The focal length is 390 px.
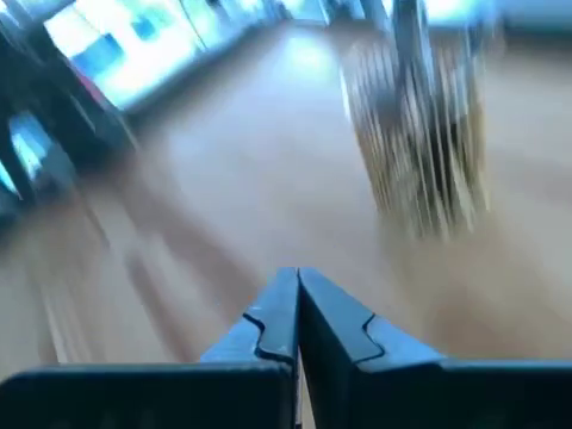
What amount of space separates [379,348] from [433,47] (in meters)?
0.221

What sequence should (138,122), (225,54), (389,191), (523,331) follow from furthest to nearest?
(225,54) → (138,122) → (389,191) → (523,331)

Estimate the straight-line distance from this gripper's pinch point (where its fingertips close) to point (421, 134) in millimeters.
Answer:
158

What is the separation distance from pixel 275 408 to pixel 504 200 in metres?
0.281

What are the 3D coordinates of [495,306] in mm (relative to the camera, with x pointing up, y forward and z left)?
(-53, 230, -121)

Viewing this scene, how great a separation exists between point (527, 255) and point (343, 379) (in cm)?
22.4

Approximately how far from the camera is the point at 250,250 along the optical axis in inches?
12.69

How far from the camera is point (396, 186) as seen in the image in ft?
0.891

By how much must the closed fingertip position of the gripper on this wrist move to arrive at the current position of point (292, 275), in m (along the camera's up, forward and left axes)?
(0.003, -0.011, 0.003)

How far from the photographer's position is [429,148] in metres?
0.243

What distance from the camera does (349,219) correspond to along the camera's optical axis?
307 mm

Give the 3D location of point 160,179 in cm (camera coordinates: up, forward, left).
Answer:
(4.1, 44.0, 14.6)

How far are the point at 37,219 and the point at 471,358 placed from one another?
1.661 feet

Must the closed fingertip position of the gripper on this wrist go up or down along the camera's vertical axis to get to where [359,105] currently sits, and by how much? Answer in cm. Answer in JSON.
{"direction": "up", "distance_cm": 8.4}

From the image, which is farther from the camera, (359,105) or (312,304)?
(359,105)

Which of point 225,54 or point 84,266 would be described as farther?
point 225,54

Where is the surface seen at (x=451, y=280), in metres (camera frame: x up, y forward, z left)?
(-0.042, 0.248, -0.103)

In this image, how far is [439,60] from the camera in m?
0.230

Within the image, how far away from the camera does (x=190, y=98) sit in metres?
0.548

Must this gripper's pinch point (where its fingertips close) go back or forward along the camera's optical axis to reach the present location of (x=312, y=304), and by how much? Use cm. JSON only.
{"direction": "back", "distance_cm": 2.7}

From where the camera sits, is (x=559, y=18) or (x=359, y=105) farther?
(x=559, y=18)

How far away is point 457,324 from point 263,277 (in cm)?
13.7

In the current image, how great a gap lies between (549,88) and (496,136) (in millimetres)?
65

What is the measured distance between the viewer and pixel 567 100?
308 millimetres

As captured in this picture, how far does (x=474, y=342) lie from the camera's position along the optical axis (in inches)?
8.70

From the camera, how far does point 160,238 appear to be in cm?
37.3

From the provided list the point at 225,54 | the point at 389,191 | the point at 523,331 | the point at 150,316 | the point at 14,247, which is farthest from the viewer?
the point at 225,54
